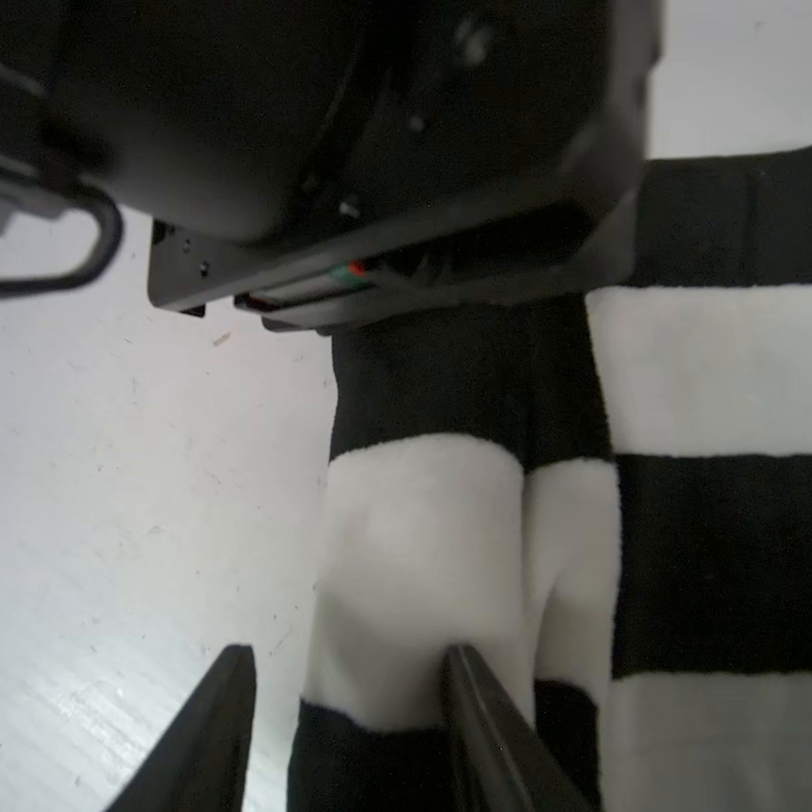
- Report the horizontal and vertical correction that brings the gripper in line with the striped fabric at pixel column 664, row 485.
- right: 0.102 metres, up: 0.001 metres
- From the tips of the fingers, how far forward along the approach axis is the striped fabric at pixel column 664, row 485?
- approx. 0.059 metres
